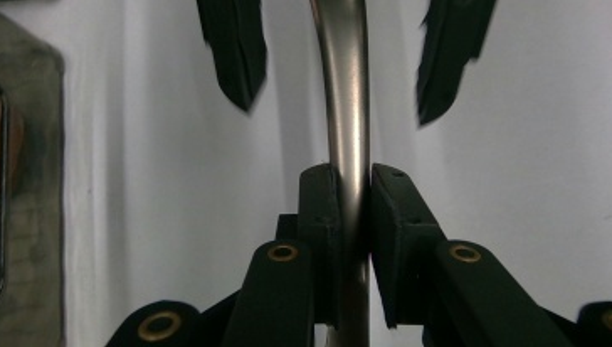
Question: What's the camera's distance to the metal utensil handle at x=345, y=96? No need to be exact.
Answer: 9 cm

Question: Which is further off, the spot at pixel x=100, y=98 or the spot at pixel x=437, y=305?
Answer: The spot at pixel x=100, y=98

Question: Depth reading at the spot at pixel x=128, y=149? No need to be exact.
Answer: 17 cm

Question: Determine the additional camera distance of the spot at pixel x=187, y=263 over the spot at pixel x=417, y=273. No need to be exact.
Answer: 9 cm

Question: From the camera, how far is the spot at pixel x=330, y=123? No need to be exact.
Answer: 10 cm

Question: What depth does the camera see the spot at pixel x=448, y=59 at? No need to be exact.
Answer: 9 cm

Question: Report the point-to-point distance between the spot at pixel x=448, y=59 and the metal utensil handle at x=345, y=96. No need to be exact.
Answer: 3 cm

